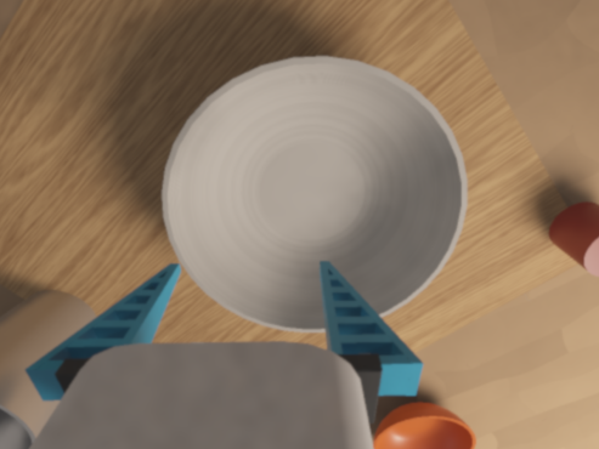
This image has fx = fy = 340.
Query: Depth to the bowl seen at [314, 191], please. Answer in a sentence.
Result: The bowl seen at [314, 191] sits about 233 mm away.
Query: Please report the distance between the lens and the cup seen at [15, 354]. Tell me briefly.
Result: Estimated at 217 mm.
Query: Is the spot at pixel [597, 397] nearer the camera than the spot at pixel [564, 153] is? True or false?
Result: false
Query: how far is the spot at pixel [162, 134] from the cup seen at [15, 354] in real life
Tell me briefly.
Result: Straight line: 170 mm.
